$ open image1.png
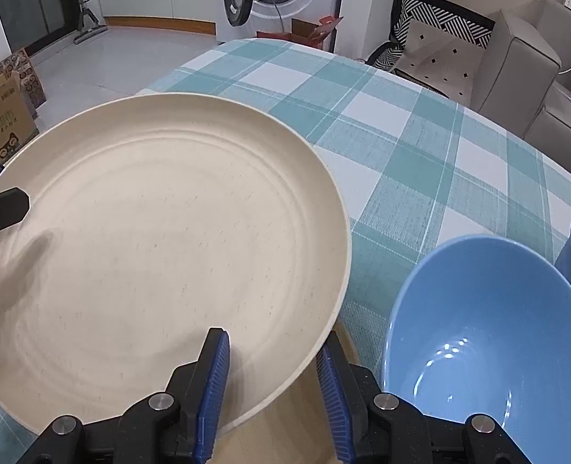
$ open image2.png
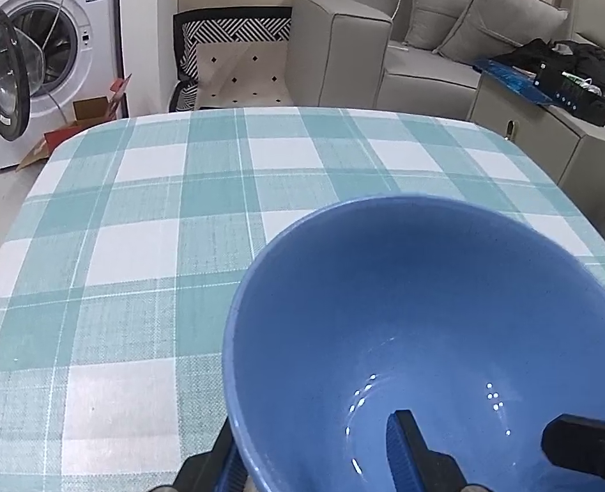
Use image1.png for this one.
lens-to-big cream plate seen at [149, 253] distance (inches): 5.9
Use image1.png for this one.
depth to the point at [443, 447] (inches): 2.4
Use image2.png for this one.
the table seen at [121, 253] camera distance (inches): 11.7
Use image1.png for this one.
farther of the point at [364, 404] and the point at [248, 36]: point at [248, 36]
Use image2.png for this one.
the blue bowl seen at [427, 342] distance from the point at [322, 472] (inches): 3.5
